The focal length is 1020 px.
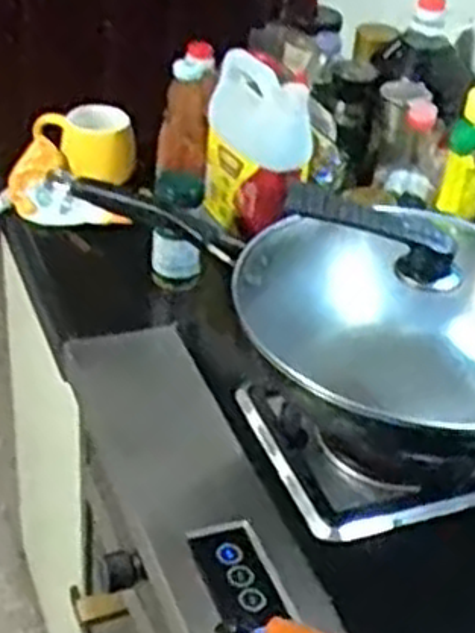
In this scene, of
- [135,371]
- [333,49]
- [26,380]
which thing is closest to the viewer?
[135,371]

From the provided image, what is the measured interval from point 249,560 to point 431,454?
0.585 feet

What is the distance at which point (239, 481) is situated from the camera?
1.129 meters

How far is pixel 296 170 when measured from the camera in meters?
1.103

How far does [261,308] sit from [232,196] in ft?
0.879

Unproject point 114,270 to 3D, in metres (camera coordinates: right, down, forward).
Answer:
(-0.150, -0.056, 1.261)

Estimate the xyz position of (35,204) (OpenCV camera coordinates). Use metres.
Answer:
(-0.235, -0.131, 1.213)

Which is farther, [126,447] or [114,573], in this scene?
[126,447]

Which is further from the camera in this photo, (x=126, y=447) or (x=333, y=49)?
(x=333, y=49)

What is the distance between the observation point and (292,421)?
3.005 feet

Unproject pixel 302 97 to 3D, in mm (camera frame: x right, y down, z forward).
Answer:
(69, -229, 1071)

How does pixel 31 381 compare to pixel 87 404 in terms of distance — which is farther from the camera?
pixel 31 381

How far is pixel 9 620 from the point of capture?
1.684m

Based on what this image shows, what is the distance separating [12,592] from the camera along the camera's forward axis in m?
1.739

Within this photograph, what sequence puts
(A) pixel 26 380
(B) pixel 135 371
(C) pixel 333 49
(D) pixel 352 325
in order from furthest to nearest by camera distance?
(A) pixel 26 380 → (C) pixel 333 49 → (B) pixel 135 371 → (D) pixel 352 325

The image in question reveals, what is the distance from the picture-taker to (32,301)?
4.348ft

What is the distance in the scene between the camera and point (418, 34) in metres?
1.205

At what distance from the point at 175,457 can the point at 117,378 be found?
0.371 feet

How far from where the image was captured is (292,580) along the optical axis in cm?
107.5

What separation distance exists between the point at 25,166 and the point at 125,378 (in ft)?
1.053

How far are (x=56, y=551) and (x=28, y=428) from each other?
23.2 cm

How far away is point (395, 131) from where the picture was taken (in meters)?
1.160

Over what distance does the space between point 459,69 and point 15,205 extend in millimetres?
546
